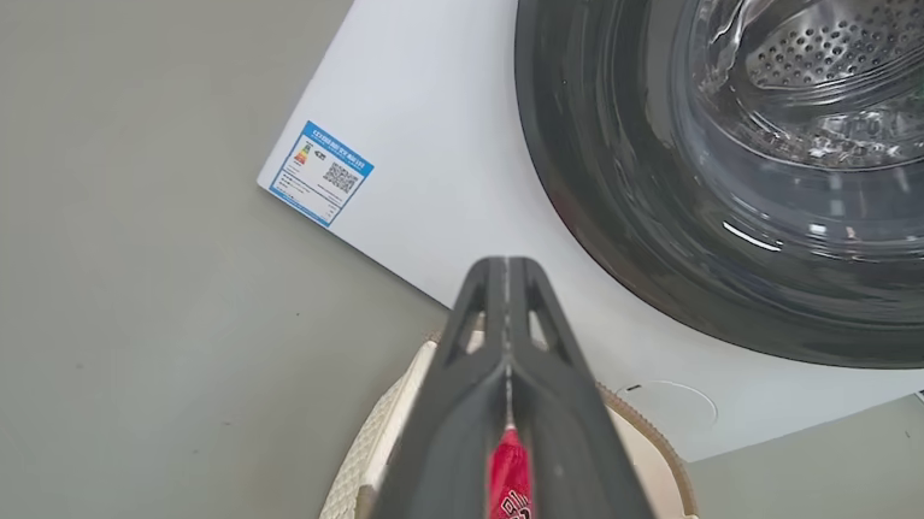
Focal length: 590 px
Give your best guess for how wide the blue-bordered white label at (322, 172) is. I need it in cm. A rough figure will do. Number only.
7
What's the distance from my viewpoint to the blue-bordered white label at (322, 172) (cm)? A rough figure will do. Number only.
54
